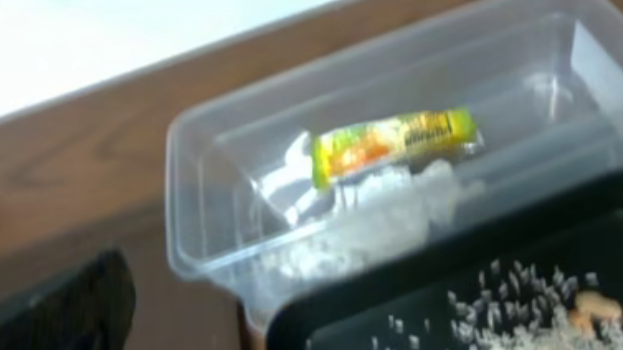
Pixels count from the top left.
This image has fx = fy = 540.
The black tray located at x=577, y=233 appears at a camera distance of 372 millimetres.
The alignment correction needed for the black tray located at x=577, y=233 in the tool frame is 129 millimetres to the right and 167 millimetres down.
